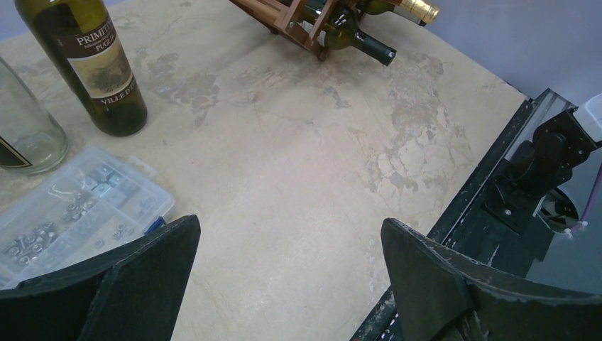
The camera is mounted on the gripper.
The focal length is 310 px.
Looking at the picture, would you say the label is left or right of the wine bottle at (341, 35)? Left
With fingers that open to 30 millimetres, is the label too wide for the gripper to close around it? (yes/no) Yes
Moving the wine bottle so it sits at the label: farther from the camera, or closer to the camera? Closer
